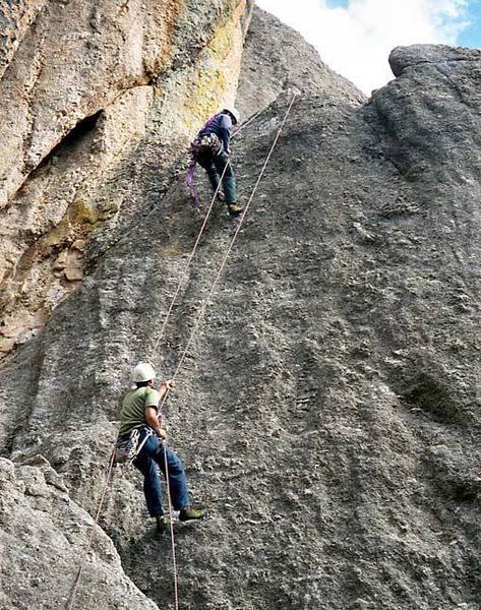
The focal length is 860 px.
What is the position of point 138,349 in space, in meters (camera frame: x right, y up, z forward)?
(-1.36, -0.59, 11.49)

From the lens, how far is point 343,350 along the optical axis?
1068 cm

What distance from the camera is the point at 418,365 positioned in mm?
10242

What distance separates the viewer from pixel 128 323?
39.4 feet

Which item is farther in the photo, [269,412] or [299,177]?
[299,177]

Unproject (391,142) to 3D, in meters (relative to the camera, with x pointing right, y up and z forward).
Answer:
(2.50, 2.70, 14.34)

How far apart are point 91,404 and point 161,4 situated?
33.3 feet

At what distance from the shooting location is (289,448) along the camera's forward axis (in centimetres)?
954

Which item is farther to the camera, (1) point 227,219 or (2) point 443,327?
(1) point 227,219

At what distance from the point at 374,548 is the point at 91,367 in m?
4.66

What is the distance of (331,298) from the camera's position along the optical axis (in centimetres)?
1148

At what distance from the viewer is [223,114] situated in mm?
13742

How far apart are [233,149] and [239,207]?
235 cm

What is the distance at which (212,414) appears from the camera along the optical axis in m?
10.3

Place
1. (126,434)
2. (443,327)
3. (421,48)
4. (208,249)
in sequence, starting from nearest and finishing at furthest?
(126,434) → (443,327) → (208,249) → (421,48)

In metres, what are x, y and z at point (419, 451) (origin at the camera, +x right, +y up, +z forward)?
(1.94, -1.59, 9.34)

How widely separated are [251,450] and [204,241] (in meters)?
4.51

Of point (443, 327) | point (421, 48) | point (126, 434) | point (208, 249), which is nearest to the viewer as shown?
point (126, 434)

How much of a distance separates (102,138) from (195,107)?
2.99 metres

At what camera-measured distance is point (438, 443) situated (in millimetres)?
9375

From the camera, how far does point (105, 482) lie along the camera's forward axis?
9.13 meters

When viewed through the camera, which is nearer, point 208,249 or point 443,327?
point 443,327

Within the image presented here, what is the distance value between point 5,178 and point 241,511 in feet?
23.9
